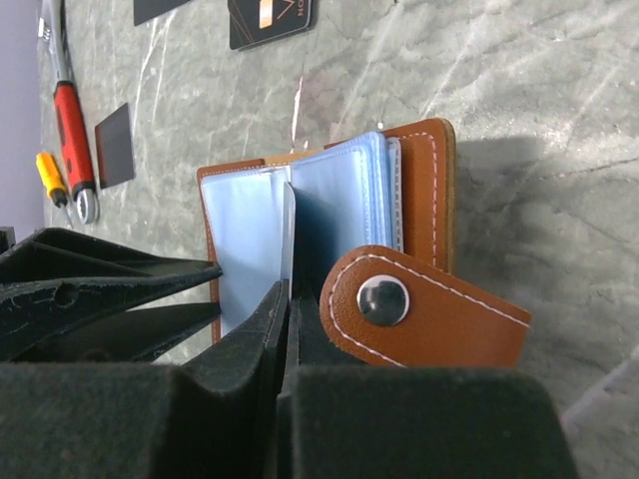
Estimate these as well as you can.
Q: Depth-wise, which is further back, the point at (271, 235) or the point at (213, 320)?
A: the point at (213, 320)
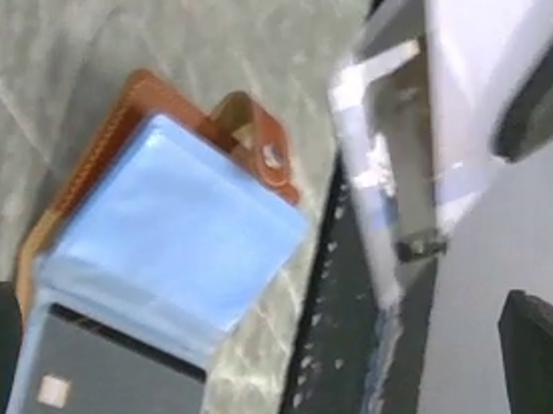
Q: Depth-wise, which is further back, the point at (167, 270) or the point at (328, 135)?
A: the point at (328, 135)
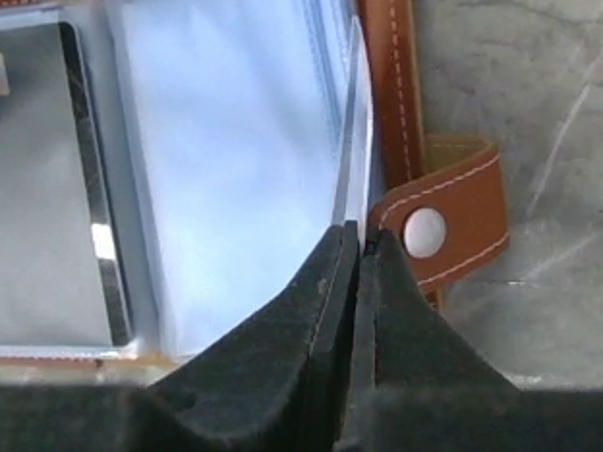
Q: Depth-wise, which is further back, the point at (401, 304) or the point at (532, 66)?
A: the point at (532, 66)
